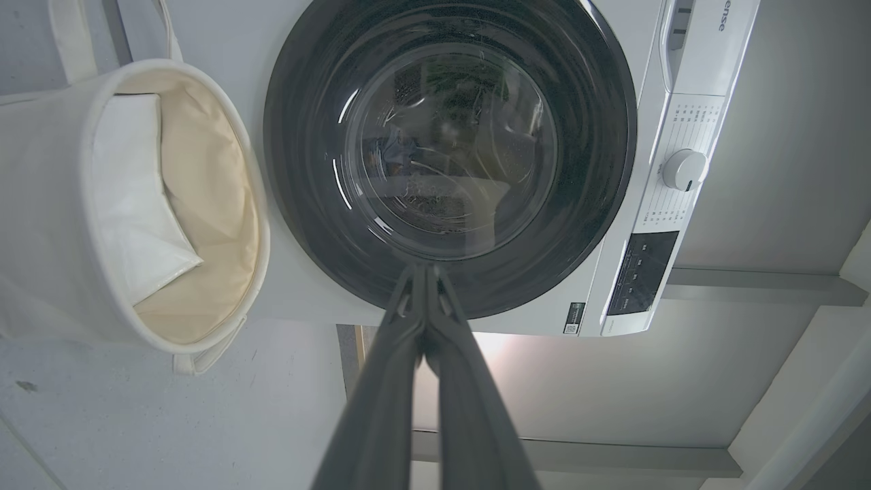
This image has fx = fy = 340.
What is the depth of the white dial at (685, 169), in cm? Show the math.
Real span ≈ 5.2 cm
Opposite edges: (665, 163), (705, 176)
Span in the image = sqrt((705 - 665)^2 + (176 - 163)^2) = 42 px
Depth = focal length * real span / span in the image = 340 * 5.2 / 42 = 42.1 cm
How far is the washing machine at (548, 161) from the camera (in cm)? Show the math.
Real span ≈ 58.1 cm
Opposite edges: (263, 147), (707, 170)
Span in the image = sqrt((707 - 263)^2 + (170 - 147)^2) = 445 px
Depth = focal length * real span / span in the image = 340 * 58.1 / 445 = 44.4 cm
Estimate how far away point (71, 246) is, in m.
0.25
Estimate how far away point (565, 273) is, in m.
0.48
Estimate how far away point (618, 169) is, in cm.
41.5
